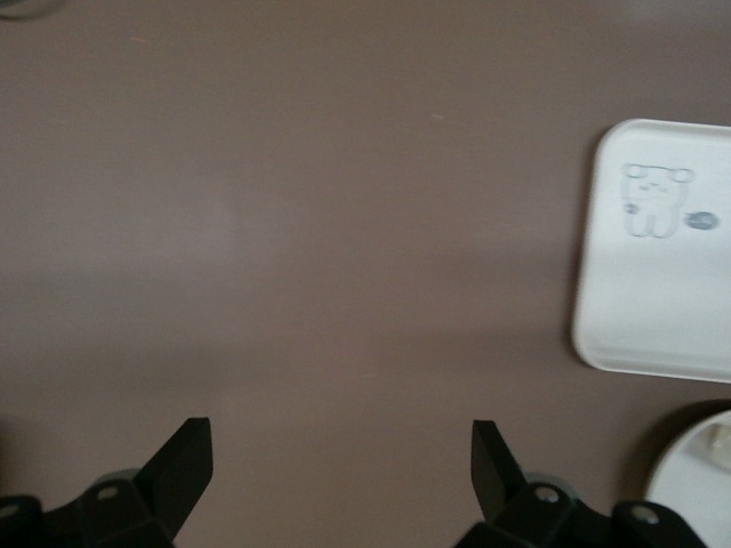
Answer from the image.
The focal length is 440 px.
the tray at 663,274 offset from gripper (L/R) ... 0.274 m to the right
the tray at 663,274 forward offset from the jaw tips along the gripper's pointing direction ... 0.235 m
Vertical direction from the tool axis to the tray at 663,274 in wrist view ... up
